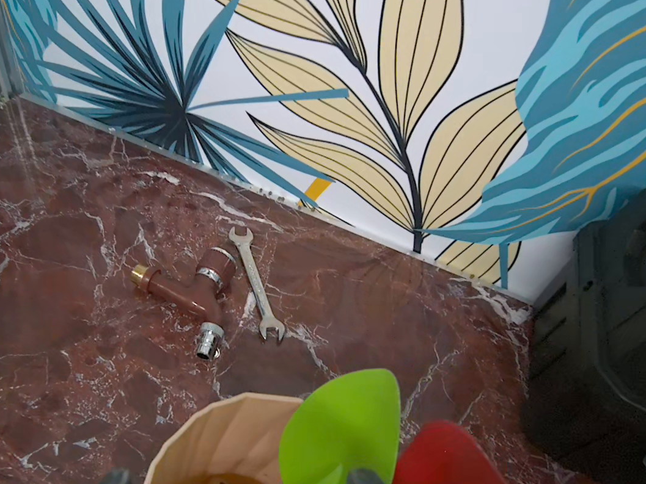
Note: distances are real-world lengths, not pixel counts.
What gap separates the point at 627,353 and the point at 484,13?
28.7 centimetres

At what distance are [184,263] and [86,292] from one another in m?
0.106

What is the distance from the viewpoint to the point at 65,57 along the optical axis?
542 millimetres

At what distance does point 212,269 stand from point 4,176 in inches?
11.99

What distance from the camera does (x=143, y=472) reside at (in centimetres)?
29.3

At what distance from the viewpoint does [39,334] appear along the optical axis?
0.336 metres

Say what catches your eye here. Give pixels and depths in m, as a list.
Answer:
- silver wrench [256, 281]: 0.443 m
- beige pot [213, 428]: 0.242 m
- brown pipe fitting [187, 294]: 0.389 m
- lime-green trowel [340, 440]: 0.226 m

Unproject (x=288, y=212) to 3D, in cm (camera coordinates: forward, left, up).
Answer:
(54.1, 5.0, 3.5)

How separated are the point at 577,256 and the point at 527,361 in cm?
11.2

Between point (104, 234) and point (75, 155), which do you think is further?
point (75, 155)

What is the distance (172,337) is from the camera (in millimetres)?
375

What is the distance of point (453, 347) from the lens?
18.48 inches

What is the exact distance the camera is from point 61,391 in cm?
31.0

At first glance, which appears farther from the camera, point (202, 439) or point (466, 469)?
point (202, 439)

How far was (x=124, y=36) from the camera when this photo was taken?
0.503 meters

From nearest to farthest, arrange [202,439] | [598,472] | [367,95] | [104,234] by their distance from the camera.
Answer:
1. [202,439]
2. [598,472]
3. [104,234]
4. [367,95]

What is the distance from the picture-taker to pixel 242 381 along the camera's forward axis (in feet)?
1.213

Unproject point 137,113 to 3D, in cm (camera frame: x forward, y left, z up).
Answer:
(56.3, 27.2, 17.5)
